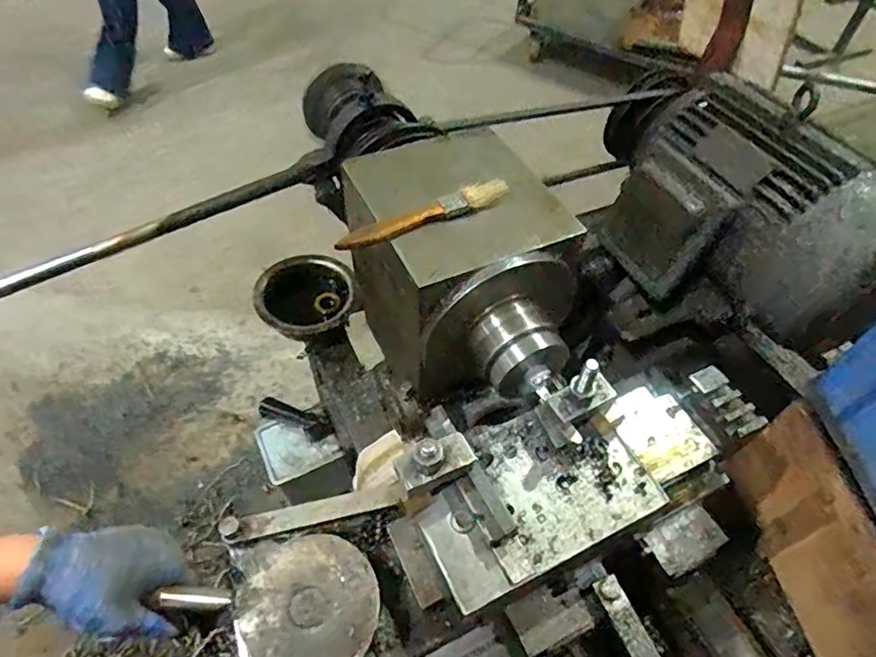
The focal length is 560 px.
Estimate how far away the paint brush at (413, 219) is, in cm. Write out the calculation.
Edges: (334, 244), (508, 186)
Actual size across the view ≈ 14.9 cm
Size in the image = √((508 - 334)² + (244 - 186)²) = 183 px
Depth = focal length · actual size / size in the image = 560 · 14.9 / 183 = 45.6 cm
